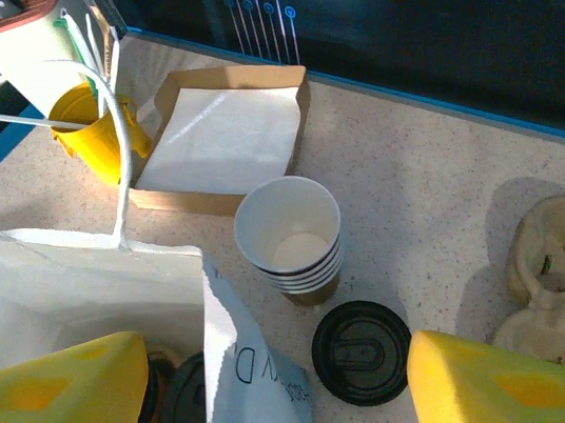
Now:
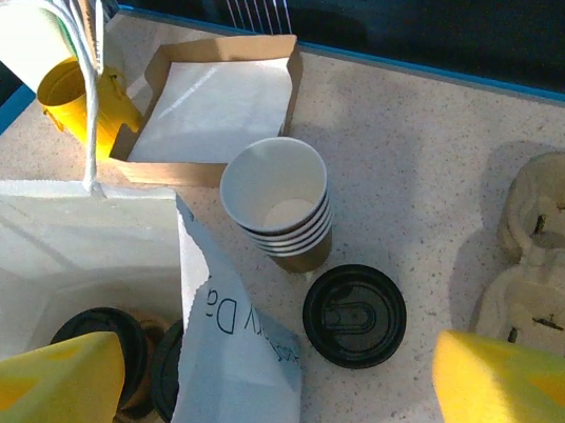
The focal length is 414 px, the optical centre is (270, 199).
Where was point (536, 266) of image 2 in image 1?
[544, 310]
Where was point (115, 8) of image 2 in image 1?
[123, 30]
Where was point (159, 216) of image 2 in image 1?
[181, 267]
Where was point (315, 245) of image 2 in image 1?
[326, 283]
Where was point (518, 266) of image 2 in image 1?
[527, 310]
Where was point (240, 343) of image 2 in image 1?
[258, 391]
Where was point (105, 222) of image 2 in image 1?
[126, 268]
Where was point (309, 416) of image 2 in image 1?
out of view
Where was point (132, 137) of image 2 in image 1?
[140, 163]
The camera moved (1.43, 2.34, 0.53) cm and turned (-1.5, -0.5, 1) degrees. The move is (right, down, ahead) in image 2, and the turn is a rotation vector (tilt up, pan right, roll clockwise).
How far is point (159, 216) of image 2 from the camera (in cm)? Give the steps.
In image 1: (181, 267)
Lens distortion: small
Without the rotation = (181, 267) rotated by (1.5, 0.5, -1) degrees = (186, 257)
Parallax in y = 257 − 216 = 41 px
Pixels from centre = 257 − 199 = 58 px
Depth = (focal length × move down − pixels from centre × move ahead) ÷ parallax = (414 × 2.34 − 58 × 0.53) ÷ 41 = (968.76 − 30.74) ÷ 41 = 938.02 ÷ 41 = 22.9 cm
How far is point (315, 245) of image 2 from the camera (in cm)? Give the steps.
In image 1: (326, 283)
Lens distortion: small
Without the rotation = (326, 283) rotated by (1.5, 0.5, -1) degrees = (331, 271)
Parallax in y = 271 − 245 = 26 px
Pixels from centre = 271 − 199 = 72 px
Depth = (focal length × move down − pixels from centre × move ahead) ÷ parallax = (414 × 2.34 − 72 × 0.53) ÷ 26 = (968.76 − 38.16) ÷ 26 = 930.6 ÷ 26 = 35.8 cm
